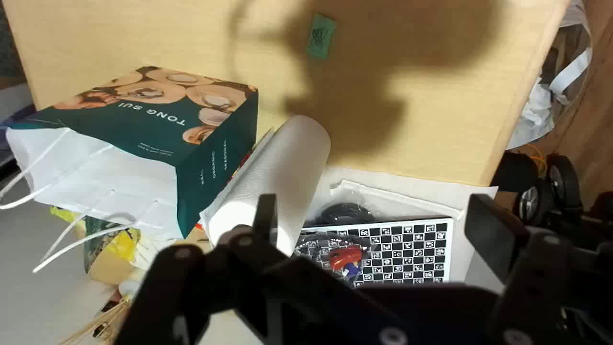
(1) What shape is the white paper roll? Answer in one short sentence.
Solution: The white paper roll is a cylinder.
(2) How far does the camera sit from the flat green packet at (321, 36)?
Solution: 21.2 in
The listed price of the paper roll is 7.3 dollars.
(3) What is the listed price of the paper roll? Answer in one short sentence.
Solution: The listed price of the paper roll is 7.3 dollars.
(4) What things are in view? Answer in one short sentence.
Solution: There is a light wooden table, a small green packet, a printed paper bag, a white paper roll, a black-and-white checkered board and dark gripper parts.
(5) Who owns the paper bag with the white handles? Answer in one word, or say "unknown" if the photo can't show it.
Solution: Unknown
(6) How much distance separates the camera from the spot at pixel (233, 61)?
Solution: 23.2 in
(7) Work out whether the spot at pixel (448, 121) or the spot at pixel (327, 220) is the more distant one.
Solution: The spot at pixel (327, 220)
